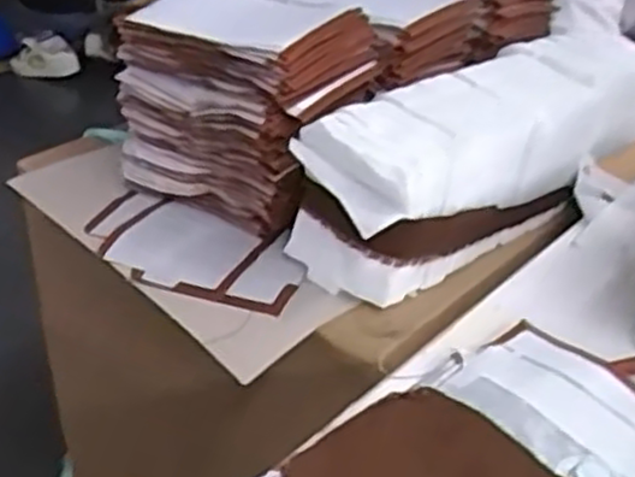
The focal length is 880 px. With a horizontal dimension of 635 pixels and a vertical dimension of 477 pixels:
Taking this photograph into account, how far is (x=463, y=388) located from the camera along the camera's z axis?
547 millimetres

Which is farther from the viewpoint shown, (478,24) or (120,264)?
(478,24)

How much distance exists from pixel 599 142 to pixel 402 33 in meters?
0.207

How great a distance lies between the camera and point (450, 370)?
1.849 feet

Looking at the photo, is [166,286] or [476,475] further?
[166,286]

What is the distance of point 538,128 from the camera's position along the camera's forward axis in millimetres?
668

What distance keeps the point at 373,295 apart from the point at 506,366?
13.8cm

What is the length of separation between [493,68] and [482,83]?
0.035 m

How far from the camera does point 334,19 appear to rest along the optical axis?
0.716m

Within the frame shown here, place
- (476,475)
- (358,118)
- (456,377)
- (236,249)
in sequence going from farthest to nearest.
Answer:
(236,249) → (358,118) → (456,377) → (476,475)

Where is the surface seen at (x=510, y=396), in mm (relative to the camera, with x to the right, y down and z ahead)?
(119, 98, 536)

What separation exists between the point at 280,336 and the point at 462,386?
0.156 m

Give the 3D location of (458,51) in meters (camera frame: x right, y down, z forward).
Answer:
(0.134, -0.178, 0.827)

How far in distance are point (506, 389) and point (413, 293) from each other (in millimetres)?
155

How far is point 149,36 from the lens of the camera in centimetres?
75.7

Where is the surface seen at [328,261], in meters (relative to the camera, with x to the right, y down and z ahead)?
(0.009, 0.018, 0.691)

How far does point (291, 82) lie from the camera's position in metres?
0.687

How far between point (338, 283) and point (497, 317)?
5.17 inches

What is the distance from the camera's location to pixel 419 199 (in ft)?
2.040

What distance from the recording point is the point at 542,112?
0.683 m

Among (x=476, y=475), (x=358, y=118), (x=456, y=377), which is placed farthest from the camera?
(x=358, y=118)

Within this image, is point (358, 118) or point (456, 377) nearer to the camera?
point (456, 377)

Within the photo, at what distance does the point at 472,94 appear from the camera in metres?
0.703
